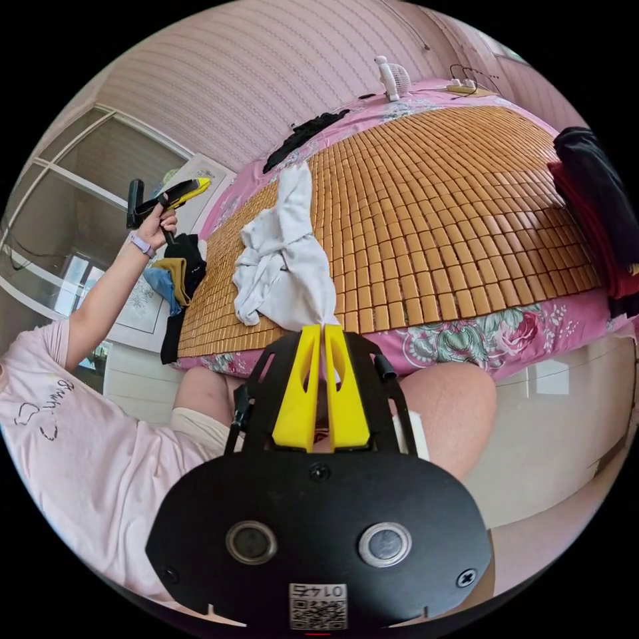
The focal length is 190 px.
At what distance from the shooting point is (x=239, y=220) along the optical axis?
0.868 meters

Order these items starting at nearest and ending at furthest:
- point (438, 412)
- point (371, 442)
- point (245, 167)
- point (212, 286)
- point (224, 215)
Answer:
point (371, 442), point (438, 412), point (212, 286), point (224, 215), point (245, 167)

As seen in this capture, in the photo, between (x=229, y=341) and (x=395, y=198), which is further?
(x=229, y=341)

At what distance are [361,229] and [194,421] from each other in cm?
61.2

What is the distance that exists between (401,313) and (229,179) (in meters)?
2.356

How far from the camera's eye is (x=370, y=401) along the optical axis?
7.0cm

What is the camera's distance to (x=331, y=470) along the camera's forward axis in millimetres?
44

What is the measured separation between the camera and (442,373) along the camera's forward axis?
212mm

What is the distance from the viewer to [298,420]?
2.51 inches

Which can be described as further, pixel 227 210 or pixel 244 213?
pixel 227 210

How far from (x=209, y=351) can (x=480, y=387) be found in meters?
0.729

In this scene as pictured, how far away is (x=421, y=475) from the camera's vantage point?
4.0cm

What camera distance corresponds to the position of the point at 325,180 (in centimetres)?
52.8

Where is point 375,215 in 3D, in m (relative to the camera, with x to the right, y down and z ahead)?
(0.121, -0.244, 0.359)

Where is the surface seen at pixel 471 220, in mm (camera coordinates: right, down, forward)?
(271, -188, 234)

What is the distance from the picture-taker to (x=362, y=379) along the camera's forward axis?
79 millimetres

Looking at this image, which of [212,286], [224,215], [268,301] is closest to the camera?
[268,301]

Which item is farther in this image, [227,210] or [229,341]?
[227,210]

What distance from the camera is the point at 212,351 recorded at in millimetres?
576

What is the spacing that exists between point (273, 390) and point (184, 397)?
23.25 inches

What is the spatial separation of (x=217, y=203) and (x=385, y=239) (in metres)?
1.875

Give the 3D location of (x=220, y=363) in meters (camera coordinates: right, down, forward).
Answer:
(-0.334, 0.123, 0.566)

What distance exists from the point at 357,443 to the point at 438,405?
17.6cm
